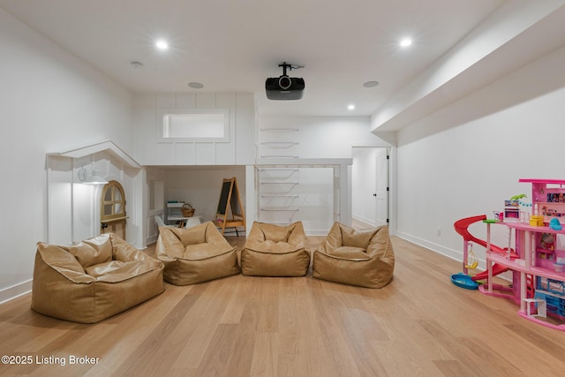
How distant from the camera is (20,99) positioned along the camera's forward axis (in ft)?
9.75

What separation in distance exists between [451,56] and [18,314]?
18.2 feet

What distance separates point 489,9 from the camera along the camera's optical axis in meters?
2.77

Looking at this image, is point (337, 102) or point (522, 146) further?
point (337, 102)

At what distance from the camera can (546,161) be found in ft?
9.73

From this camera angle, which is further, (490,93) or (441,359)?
(490,93)

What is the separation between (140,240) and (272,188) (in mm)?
3059

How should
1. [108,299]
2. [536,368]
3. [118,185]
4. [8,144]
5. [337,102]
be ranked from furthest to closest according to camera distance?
[337,102] > [118,185] > [8,144] > [108,299] > [536,368]

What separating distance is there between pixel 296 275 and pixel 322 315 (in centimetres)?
106

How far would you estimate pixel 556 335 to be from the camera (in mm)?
2139

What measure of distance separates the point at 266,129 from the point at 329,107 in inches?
64.6

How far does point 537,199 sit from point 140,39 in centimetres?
467

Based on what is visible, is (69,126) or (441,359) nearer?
(441,359)

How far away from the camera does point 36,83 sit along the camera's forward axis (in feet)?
10.4

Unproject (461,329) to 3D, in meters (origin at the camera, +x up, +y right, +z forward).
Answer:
(-1.16, 1.47, 2.22)

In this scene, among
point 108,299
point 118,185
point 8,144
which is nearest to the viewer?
point 108,299

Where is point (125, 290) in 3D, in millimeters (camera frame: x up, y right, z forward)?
(-945, -1446, 2498)

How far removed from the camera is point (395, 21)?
9.85 feet

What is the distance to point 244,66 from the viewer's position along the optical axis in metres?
4.11

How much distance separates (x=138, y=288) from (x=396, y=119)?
211 inches

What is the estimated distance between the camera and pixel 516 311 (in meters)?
2.56

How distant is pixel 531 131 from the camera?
10.3ft

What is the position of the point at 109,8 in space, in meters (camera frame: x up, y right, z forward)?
(1.85, -1.77, 2.77)
